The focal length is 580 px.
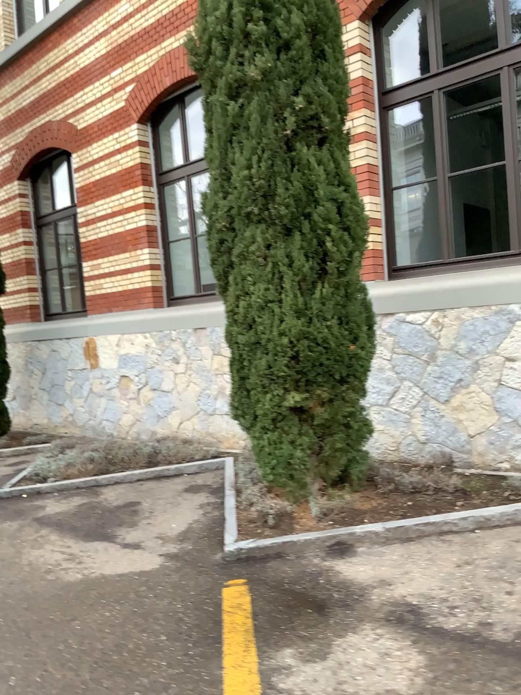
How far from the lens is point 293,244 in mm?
3703

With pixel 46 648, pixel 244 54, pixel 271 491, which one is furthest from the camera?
pixel 271 491

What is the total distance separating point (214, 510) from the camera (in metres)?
4.50

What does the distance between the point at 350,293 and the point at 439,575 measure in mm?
1801

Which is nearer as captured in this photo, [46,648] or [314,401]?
[46,648]

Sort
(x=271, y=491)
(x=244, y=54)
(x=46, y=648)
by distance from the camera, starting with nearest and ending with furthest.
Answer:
(x=46, y=648) < (x=244, y=54) < (x=271, y=491)

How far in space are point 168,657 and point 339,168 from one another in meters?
2.98

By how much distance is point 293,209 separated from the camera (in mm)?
3678

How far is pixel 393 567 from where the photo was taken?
3.22 m

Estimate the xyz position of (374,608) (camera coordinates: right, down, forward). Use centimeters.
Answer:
(56, 130, 281)

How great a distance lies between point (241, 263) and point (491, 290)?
6.66ft

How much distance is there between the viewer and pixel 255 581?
3236 millimetres

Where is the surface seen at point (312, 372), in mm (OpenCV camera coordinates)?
(348, 211, 3812)

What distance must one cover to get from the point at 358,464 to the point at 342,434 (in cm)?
30

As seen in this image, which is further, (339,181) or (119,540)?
(119,540)

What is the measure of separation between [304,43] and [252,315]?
5.77ft

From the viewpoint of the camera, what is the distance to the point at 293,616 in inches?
111

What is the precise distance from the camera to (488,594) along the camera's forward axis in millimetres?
2811

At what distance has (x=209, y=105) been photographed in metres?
3.73

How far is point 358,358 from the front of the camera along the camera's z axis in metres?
3.98

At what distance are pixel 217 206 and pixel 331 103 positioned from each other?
0.99 m

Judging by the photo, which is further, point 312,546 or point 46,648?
point 312,546

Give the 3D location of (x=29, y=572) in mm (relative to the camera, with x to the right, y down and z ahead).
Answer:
(-1470, 1491, 3699)
